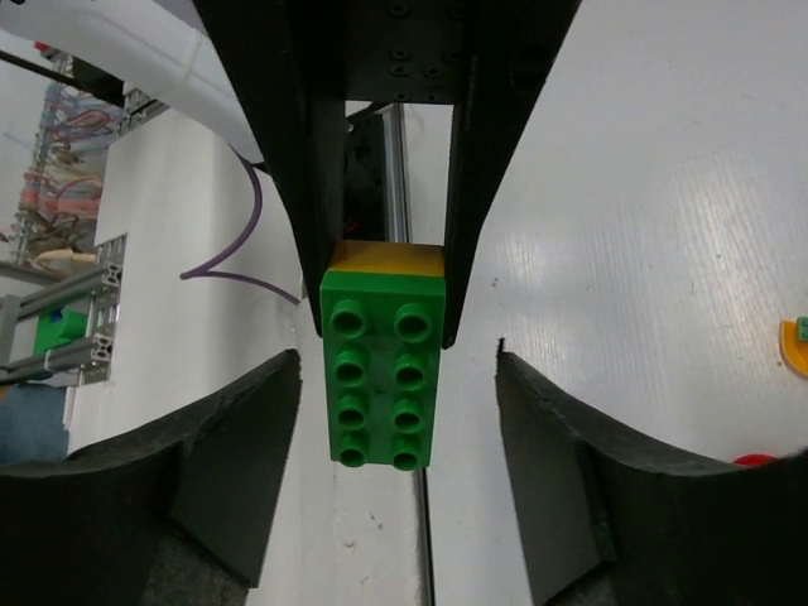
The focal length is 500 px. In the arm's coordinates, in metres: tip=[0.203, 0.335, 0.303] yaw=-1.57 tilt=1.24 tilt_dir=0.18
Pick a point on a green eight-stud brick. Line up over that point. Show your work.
Green eight-stud brick: pixel (385, 366)
Where the gripper would land: (396, 362)
Offset right in the image: about 0.006 m, ignoring height (the point only appears left of the landing spot because of the viewpoint)
Offset up in the image: about -0.005 m
Image right, in the arm's axes = (cos(yaw), sin(yaw)) = (cos(-1.57), sin(-1.57)) = (0.001, -1.000)
Image up, in the arm's axes = (-sin(yaw), cos(yaw)) = (1.000, 0.001)
Move = offset right * image right + offset up * image up = 0.006 * (0.001, -1.000) + (-0.005) * (1.000, 0.001) = (-0.005, -0.006) m
Goal = tip + move = (0.203, 0.335) + (-0.005, -0.006) = (0.198, 0.329) m
Length of the move = sqrt((-0.005)^2 + (-0.006)^2) = 0.008 m
Already lined up (within 0.02 m)? 0.008 < 0.02, so yes
